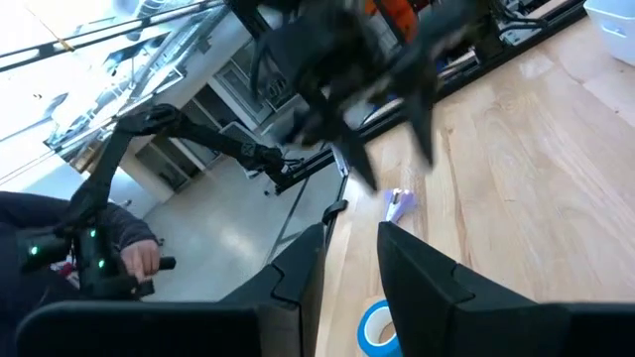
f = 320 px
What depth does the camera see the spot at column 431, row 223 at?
It's roughly 42.7 centimeters from the lens.
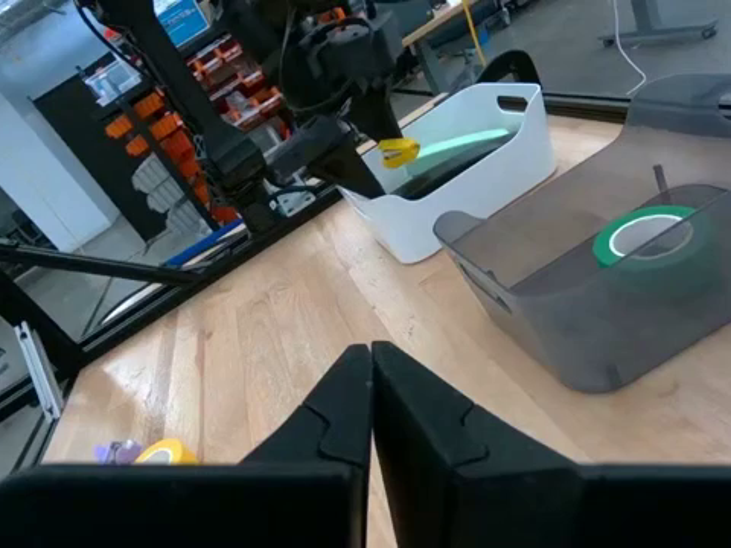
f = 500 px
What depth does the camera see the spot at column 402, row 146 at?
It's roughly 49.3 centimeters from the lens.
